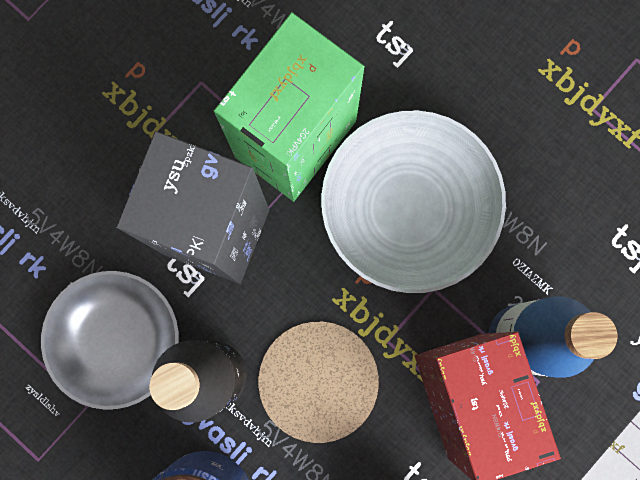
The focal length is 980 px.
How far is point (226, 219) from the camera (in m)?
0.661
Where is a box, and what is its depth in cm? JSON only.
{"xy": [487, 406], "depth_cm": 69.3}
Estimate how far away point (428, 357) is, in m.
0.749
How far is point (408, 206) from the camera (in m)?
0.873
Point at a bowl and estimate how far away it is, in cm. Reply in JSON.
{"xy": [413, 201], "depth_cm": 87.4}
